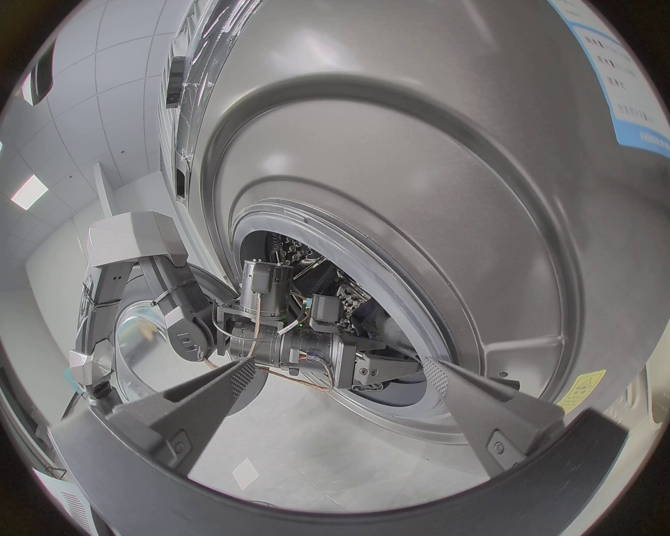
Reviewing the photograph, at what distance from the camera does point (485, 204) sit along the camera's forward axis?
0.047 meters

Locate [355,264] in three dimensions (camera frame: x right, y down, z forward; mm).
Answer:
(11, -2, 99)

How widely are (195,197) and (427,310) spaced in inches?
12.94

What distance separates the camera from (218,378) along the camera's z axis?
2.54 inches

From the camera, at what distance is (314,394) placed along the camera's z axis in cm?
62.1

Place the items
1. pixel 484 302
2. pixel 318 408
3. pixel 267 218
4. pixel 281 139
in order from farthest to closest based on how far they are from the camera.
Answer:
1. pixel 318 408
2. pixel 267 218
3. pixel 281 139
4. pixel 484 302

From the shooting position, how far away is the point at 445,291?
0.077 m

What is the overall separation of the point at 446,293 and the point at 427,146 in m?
0.063

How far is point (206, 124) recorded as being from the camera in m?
0.107

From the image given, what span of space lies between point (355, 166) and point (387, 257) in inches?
1.75

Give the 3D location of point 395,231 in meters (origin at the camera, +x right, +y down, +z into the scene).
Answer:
(0.027, -0.016, 0.078)

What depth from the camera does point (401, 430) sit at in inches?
8.80

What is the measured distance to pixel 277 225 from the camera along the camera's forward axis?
5.10 inches

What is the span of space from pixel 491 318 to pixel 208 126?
0.232 meters

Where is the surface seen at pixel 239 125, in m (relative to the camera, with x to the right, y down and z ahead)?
(-0.065, -0.096, 0.094)

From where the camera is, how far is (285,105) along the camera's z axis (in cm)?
6.8

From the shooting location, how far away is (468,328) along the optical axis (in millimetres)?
77

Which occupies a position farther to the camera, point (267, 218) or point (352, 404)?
point (352, 404)

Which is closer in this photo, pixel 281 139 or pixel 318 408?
pixel 281 139

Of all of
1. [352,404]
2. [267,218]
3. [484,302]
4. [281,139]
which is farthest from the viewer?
[352,404]

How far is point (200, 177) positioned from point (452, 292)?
0.265 m

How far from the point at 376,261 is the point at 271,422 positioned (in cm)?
80.7
